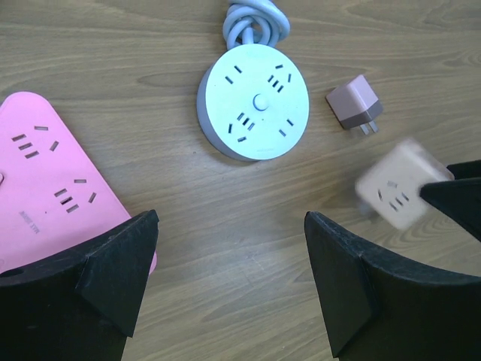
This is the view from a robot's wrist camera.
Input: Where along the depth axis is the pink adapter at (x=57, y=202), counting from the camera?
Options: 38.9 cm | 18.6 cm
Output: 18.6 cm
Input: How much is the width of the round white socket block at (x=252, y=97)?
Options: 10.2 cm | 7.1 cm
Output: 10.2 cm
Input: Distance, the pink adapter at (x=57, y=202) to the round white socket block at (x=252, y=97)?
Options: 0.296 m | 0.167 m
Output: 0.167 m
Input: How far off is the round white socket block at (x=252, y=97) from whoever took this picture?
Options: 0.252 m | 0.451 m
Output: 0.252 m
